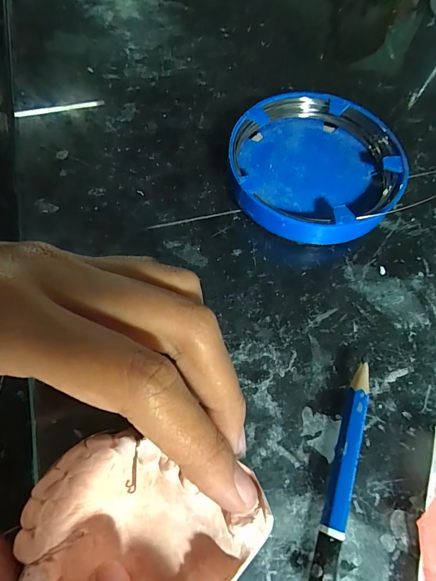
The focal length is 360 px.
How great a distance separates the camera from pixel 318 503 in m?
0.118

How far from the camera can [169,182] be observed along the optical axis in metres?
0.169

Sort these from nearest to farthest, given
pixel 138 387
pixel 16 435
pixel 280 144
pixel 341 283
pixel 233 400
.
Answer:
pixel 138 387 → pixel 233 400 → pixel 16 435 → pixel 341 283 → pixel 280 144

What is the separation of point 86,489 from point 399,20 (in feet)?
1.673

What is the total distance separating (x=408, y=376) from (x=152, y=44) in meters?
0.220

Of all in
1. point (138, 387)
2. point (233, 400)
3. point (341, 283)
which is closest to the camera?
point (138, 387)

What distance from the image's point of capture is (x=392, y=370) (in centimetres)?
13.8

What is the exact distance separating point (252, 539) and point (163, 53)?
23.4 centimetres

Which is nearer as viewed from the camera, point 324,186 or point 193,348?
point 193,348

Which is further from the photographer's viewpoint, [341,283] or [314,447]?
[341,283]

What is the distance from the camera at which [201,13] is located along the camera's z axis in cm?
22.4

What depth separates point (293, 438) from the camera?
0.414 ft

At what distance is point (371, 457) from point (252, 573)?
0.177 feet

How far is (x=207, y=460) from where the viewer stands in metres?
0.083

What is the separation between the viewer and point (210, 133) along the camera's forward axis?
0.602 feet

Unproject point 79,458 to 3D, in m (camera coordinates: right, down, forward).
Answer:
(-0.039, 0.047, 0.100)

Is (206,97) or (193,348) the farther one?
(206,97)

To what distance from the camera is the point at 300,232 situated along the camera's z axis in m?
0.153

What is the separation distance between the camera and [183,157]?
176mm

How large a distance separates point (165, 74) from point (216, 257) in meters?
0.120

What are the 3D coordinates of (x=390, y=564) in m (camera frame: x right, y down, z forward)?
(0.054, 0.086, 0.112)

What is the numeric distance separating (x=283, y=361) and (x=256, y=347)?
0.012 metres

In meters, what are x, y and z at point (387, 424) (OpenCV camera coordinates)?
(0.062, 0.049, 0.130)
